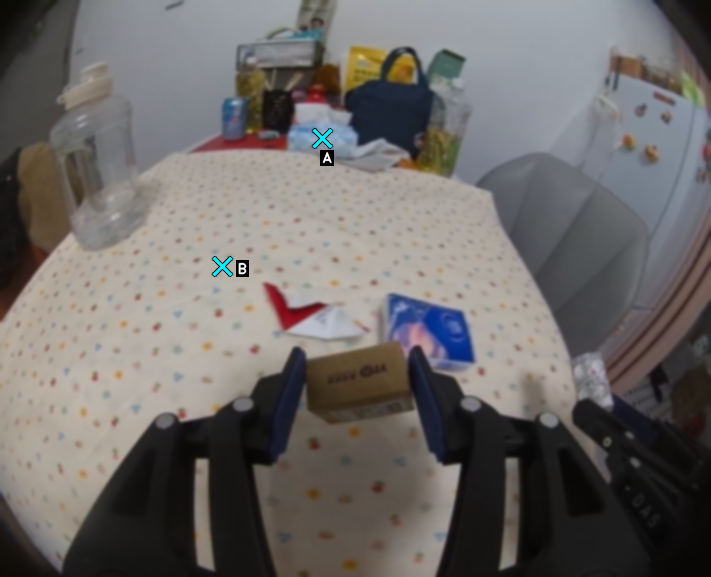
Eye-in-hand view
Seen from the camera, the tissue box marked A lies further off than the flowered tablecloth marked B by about 23.9 cm.
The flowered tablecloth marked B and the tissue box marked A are 36.6 cm apart.
